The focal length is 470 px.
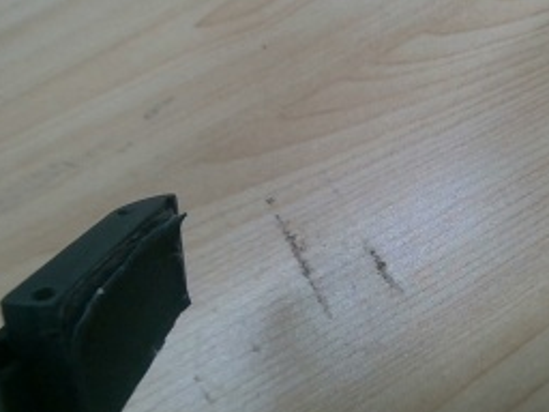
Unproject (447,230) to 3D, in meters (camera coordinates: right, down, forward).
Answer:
(0.055, 0.008, 0.142)

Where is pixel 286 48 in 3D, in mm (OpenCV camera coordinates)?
(5, -60, 176)

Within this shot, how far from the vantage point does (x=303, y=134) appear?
0.163 metres

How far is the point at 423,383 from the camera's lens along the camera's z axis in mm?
130

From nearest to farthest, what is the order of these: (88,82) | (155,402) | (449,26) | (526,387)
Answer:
1. (526,387)
2. (155,402)
3. (449,26)
4. (88,82)

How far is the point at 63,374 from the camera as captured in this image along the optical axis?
0.067m

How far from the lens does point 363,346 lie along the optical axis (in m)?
0.137

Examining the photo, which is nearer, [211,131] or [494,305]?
[494,305]

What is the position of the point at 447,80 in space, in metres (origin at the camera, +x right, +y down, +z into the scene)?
(0.062, -0.045, 0.159)

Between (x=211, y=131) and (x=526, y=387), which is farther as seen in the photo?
(x=211, y=131)

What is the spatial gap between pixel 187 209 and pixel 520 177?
11.1 centimetres

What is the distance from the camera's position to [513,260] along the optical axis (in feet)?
0.442

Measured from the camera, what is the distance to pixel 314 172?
15.7 centimetres

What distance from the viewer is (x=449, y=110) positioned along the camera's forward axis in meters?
0.155

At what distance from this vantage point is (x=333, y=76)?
16.8 cm

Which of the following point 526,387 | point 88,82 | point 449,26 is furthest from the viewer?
point 88,82

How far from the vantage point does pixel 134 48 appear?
18.9 cm

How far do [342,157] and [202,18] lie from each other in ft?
0.273

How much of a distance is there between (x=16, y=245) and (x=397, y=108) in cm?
13.8

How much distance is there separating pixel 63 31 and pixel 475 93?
0.539ft

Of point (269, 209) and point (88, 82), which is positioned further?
point (88, 82)

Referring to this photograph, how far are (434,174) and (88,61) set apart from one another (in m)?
0.140
